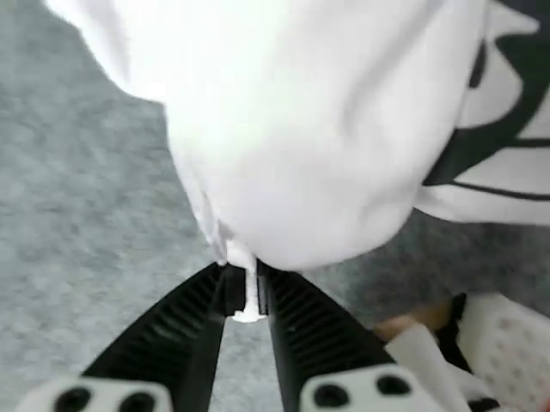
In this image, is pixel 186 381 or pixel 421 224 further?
pixel 421 224

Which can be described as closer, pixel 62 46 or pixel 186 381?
pixel 186 381

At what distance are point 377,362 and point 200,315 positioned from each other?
0.043 metres

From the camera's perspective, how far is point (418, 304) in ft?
0.511

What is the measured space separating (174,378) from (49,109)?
0.096m

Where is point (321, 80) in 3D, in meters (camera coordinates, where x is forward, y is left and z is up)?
(0.112, -0.016, 0.035)

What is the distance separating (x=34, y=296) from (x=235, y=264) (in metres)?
0.090

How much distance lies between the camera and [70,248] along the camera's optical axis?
148 millimetres

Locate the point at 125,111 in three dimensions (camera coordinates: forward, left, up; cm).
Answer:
(12.8, 4.5, 2.9)

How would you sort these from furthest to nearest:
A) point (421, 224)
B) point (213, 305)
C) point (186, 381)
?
point (421, 224) → point (213, 305) → point (186, 381)

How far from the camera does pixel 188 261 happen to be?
15.0cm

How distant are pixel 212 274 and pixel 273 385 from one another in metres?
0.084

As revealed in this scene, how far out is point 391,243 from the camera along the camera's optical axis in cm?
14.7

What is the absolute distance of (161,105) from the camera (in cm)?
12.5

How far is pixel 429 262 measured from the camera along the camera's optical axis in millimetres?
148

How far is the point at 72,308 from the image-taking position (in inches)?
6.28

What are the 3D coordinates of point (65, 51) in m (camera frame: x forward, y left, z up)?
(0.120, 0.061, 0.046)

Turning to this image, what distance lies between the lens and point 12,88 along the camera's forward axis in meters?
0.124

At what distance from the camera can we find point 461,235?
143 mm

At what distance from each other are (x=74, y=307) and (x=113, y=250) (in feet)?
0.109

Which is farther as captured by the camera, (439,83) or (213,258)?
(213,258)

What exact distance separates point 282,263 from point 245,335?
4.8 cm

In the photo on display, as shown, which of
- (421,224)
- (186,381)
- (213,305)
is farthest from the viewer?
(421,224)
